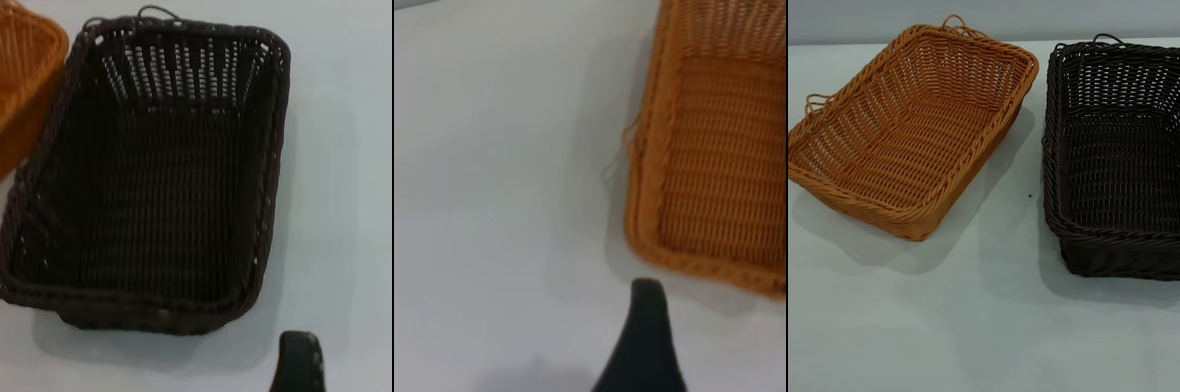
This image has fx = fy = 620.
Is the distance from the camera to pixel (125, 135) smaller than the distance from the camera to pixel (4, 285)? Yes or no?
No.
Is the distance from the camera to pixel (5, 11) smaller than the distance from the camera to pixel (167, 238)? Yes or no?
No.
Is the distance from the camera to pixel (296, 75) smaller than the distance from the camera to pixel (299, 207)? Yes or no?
No.
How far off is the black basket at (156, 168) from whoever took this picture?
Approximately 61.7 cm.
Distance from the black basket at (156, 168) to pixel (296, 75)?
Approximately 19.3 cm.
